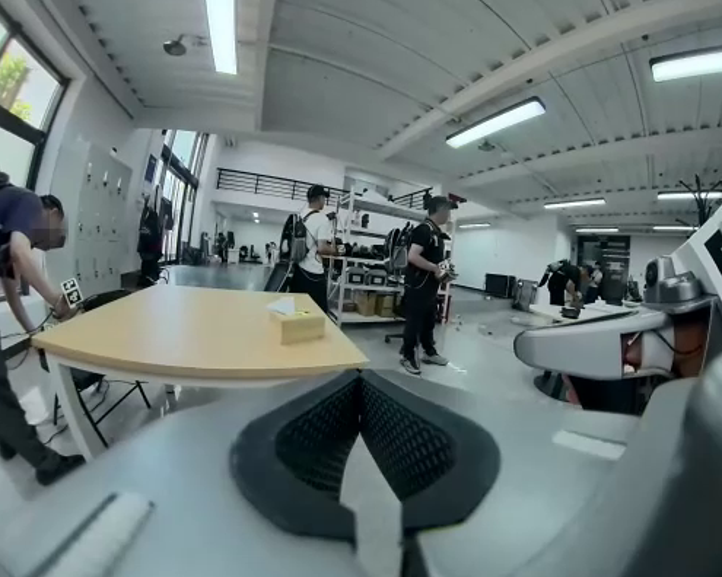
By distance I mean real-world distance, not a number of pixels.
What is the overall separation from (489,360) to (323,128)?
3.578 meters

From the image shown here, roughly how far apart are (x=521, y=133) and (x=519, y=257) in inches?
156.34

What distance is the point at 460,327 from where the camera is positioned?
3442 millimetres

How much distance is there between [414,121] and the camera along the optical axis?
2.152 meters

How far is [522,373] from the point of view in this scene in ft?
6.510

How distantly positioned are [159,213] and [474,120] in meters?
4.096

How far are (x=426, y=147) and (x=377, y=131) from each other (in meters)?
0.790

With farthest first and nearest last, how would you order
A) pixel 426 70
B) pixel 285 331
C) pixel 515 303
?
pixel 515 303
pixel 426 70
pixel 285 331

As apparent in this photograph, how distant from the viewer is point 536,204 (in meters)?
3.932

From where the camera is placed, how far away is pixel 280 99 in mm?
1853

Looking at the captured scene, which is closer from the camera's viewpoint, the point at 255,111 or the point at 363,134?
the point at 255,111

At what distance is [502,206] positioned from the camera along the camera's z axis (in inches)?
170.20

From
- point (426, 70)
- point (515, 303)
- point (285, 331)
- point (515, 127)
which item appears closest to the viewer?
point (285, 331)

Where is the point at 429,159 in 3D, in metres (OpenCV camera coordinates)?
(1.114, -2.059, 3.097)

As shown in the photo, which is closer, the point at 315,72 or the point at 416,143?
the point at 315,72

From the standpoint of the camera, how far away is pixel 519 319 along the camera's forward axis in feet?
13.424

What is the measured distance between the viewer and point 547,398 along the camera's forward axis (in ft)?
5.032

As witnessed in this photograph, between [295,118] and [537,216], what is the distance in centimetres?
584.8

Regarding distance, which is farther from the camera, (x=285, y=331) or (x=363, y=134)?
(x=363, y=134)

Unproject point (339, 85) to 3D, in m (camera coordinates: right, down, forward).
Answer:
(-0.213, -1.990, 1.639)

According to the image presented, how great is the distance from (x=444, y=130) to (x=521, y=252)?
4.289 meters

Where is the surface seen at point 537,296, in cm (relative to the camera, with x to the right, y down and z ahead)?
(455.6, 29.1, 484.0)

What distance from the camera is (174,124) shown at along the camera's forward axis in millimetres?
1780
